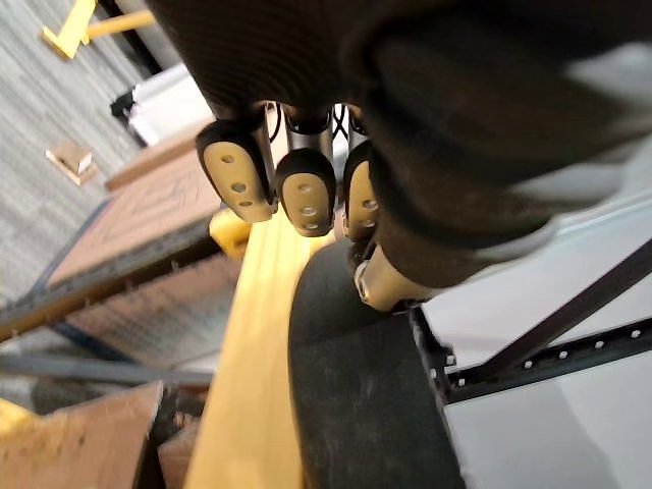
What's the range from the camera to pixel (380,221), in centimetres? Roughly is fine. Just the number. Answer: 8
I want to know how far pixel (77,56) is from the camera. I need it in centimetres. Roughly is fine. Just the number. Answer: 100
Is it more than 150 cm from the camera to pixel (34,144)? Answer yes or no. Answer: No.
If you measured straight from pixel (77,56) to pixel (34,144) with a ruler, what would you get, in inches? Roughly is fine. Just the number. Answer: 17
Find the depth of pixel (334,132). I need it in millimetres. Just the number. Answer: 108
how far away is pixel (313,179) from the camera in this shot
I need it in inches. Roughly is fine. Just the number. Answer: 4
